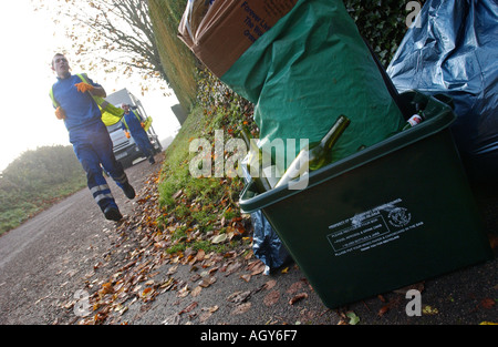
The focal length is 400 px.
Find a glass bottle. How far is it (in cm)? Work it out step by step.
Pixel: (314, 153)
Opposite edges: (276, 186), (349, 120)
Size in pixels = √((349 - 276)² + (186 - 120)²) = 98 px
Physical size ≈ 28.9 cm
Depth = focal length × physical size / size in pixels = 400 × 28.9 / 98 = 118.0 cm
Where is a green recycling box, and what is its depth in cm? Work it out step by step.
Pixel: (382, 213)
Opposite edges: (289, 248), (466, 180)
Size in pixels = √((466 - 289)² + (248 - 180)²) = 190 px
Physical size ≈ 52.5 cm
Depth = focal length × physical size / size in pixels = 400 × 52.5 / 190 = 110.5 cm
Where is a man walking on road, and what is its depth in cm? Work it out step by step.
Pixel: (89, 135)
Opposite edges: (58, 53), (120, 217)
Size in pixels = √((120 - 58)² + (217 - 53)²) = 175 px
Physical size ≈ 148.5 cm
Depth = focal length × physical size / size in pixels = 400 × 148.5 / 175 = 339.4 cm
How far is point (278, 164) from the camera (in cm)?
129.0
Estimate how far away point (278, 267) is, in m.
1.62
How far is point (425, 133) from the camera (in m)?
0.99
